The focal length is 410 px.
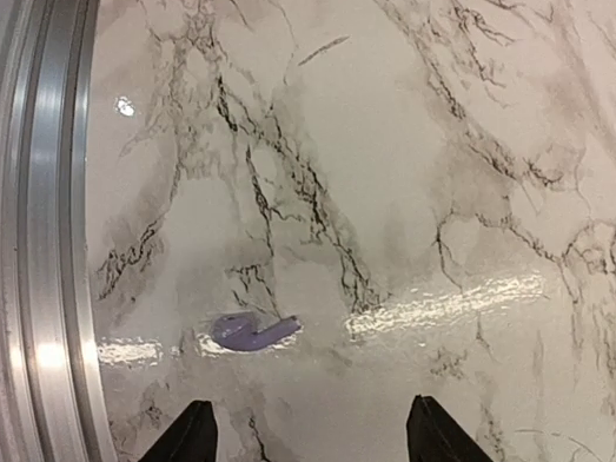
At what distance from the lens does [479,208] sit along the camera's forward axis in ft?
0.530

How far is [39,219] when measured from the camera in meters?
0.171

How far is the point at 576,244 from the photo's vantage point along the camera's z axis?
0.157 meters

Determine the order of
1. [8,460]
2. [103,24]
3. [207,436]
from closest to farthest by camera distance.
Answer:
[207,436]
[8,460]
[103,24]

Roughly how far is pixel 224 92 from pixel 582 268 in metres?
0.183

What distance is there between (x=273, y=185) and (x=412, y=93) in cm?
7.6

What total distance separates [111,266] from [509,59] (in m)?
0.214

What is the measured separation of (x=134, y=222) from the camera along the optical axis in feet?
0.546

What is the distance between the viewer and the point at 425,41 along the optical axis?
0.178 meters

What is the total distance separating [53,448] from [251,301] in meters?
0.127

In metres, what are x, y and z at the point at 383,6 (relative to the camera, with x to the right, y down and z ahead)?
(0.039, -0.114, 0.183)

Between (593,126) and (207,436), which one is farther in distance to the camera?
(593,126)

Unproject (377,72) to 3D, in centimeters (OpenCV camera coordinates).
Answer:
(3.2, -7.3, 17.5)

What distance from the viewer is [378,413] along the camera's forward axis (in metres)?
0.148

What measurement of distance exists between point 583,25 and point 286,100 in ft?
0.600

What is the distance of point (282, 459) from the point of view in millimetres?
145

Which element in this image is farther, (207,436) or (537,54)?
(537,54)

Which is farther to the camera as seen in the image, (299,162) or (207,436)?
(299,162)

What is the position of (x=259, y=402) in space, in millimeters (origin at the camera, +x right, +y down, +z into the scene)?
(-19, 68, 150)

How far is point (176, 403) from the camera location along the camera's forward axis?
0.496 ft

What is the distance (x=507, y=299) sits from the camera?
0.154m

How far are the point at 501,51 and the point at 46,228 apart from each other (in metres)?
0.243

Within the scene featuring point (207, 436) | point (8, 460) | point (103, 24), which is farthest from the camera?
point (103, 24)
